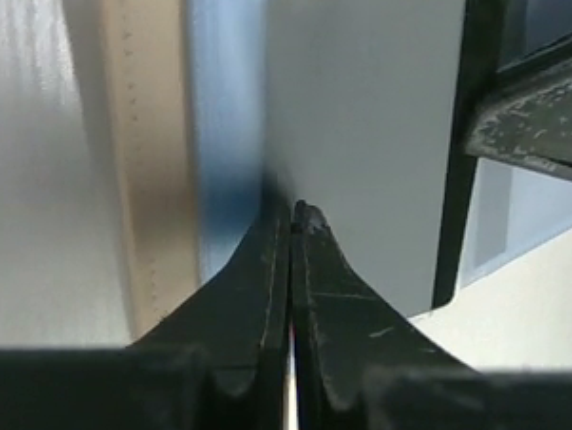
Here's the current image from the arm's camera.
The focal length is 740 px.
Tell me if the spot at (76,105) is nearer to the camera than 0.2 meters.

Yes.

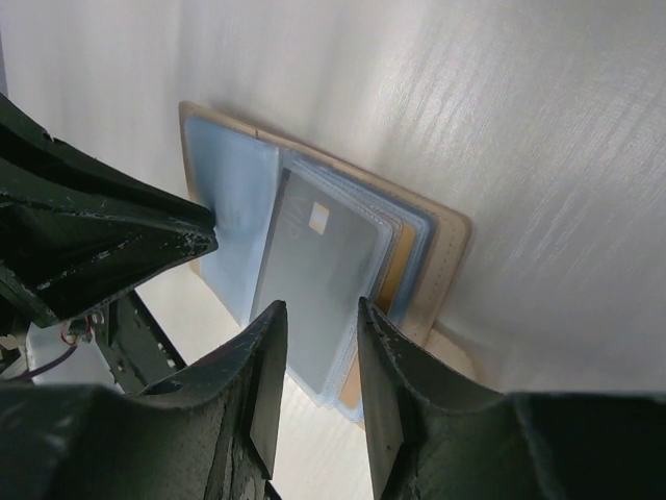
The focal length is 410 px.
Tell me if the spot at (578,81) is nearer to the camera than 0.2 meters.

Yes.

